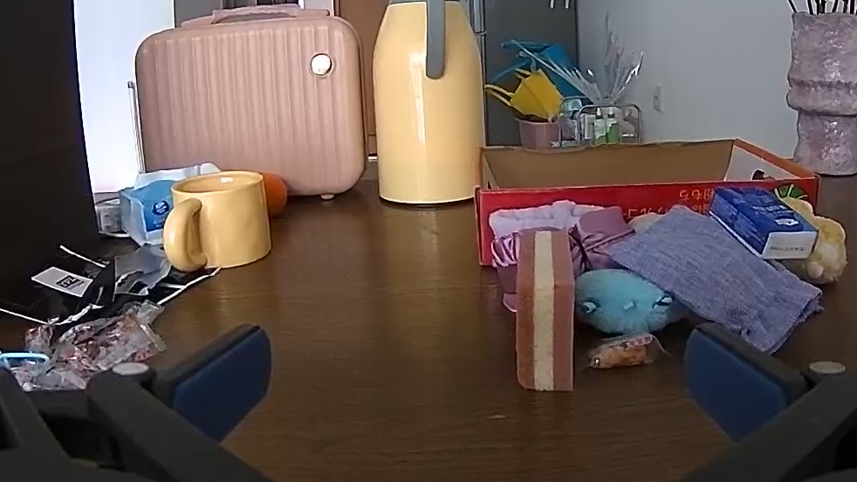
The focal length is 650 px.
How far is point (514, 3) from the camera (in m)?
3.349
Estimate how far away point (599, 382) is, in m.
0.370
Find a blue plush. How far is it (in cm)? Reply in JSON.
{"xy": [617, 303], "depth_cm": 41.4}
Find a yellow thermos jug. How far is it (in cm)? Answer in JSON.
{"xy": [428, 79], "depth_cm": 76.3}
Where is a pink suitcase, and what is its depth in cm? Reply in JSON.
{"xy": [254, 91], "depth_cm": 78.4}
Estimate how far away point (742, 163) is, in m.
0.743
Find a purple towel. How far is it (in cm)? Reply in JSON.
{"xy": [690, 256], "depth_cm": 42.2}
